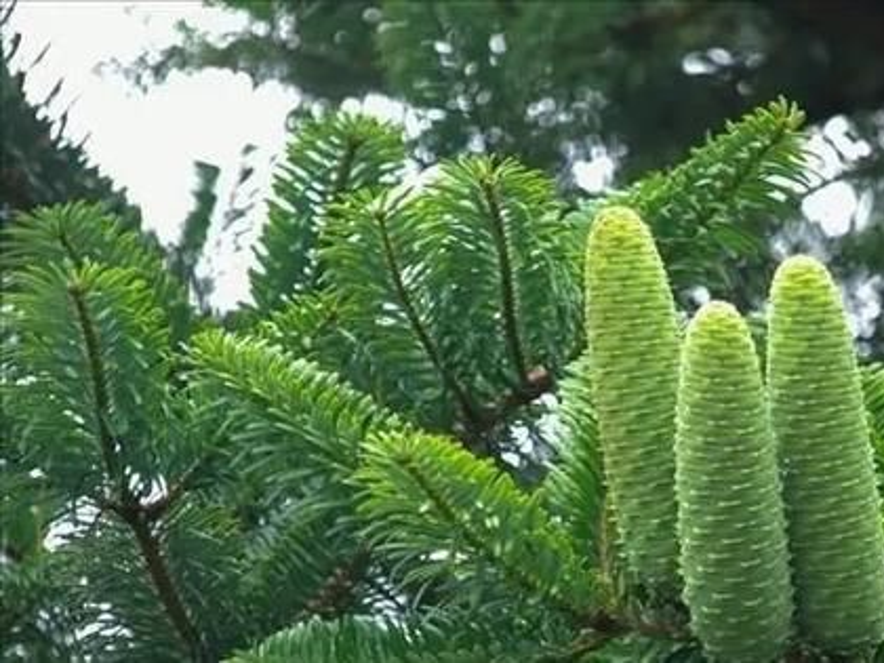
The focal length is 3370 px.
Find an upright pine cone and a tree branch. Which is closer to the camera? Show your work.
Upright pine cone: pixel (632, 388), depth: about 112.8 cm
Tree branch: pixel (419, 325), depth: about 130.2 cm
Comparison: 112.8 < 130.2
Answer: upright pine cone
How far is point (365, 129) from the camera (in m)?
1.431
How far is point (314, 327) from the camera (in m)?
1.316
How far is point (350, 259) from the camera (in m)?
1.298
